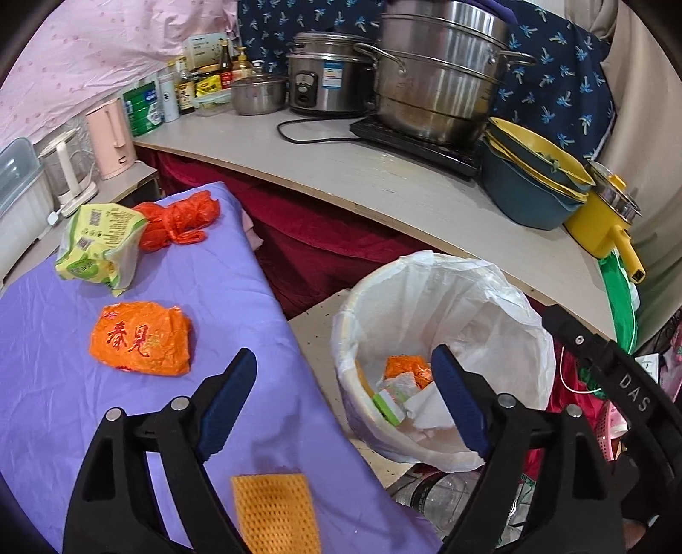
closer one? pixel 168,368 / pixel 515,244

Pixel 168,368.

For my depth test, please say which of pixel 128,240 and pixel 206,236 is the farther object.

Pixel 206,236.

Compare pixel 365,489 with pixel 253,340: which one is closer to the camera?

Pixel 365,489.

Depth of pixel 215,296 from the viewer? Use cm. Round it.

Around 29cm.

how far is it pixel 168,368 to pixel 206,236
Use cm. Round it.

Around 21cm.

